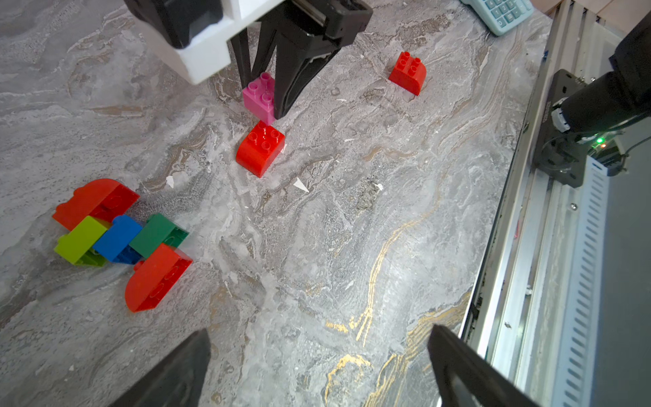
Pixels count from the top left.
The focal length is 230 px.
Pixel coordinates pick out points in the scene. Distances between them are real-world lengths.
Operator: Could you work out the distance between the point at (488, 94) and the point at (211, 45)?
Robot: They're about 39.5 cm apart.
Operator: Which of the point at (394, 108) or the point at (100, 376) is the shorter distance from the camera?
Robot: Pretty sure it's the point at (100, 376).
Operator: Work out how far the point at (82, 287) is from the point at (100, 376).
Robot: approx 6.9 cm
Operator: So is the point at (242, 105) further from the camera than 52 cm, would you say? (Y/N)
Robot: N
Operator: What distance is the point at (488, 94) from the camera at?
Robot: About 34.1 cm.
Operator: Checking: how far is the point at (82, 287) from my camera right now?
Robot: Roughly 19.4 cm from the viewpoint.
